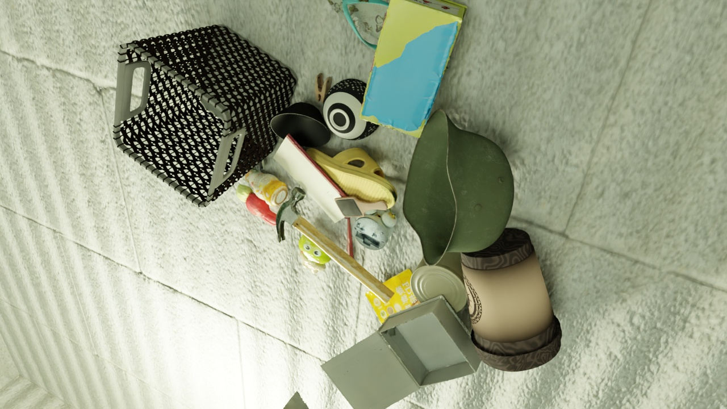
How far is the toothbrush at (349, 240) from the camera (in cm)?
121.4
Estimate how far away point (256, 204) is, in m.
1.240
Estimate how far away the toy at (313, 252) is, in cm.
127.2
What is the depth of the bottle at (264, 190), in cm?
121.8
